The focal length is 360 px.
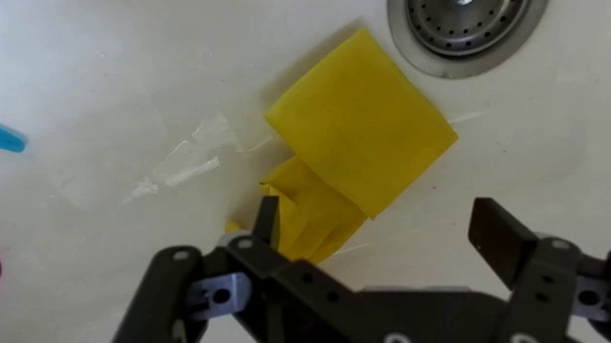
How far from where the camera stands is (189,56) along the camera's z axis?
253 millimetres

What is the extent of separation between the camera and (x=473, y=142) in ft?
0.949

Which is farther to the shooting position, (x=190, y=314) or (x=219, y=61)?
(x=219, y=61)

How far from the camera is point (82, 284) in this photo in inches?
13.48

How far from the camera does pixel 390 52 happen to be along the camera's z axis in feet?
0.850

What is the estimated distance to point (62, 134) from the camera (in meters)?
0.276

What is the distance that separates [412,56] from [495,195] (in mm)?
145

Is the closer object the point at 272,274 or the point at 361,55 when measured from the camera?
the point at 272,274

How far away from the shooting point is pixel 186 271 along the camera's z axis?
10.0cm

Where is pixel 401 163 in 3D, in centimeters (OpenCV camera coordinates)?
(7.1, -0.6, 26.5)

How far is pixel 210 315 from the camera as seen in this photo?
11.6cm

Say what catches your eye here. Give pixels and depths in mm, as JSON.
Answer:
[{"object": "blue utensil", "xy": [7, 138], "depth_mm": 272}, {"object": "metal drain", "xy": [470, 44], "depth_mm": 261}, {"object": "yellow rubber glove", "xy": [364, 122], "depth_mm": 250}]

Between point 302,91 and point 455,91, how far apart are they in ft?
0.397

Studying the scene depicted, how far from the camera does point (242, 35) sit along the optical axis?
0.814 ft

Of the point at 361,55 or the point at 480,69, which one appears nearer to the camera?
the point at 361,55

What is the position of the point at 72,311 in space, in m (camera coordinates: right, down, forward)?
(-0.233, 0.140, 0.356)

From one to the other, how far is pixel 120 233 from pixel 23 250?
0.092 metres

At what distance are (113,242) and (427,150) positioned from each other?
28.2cm
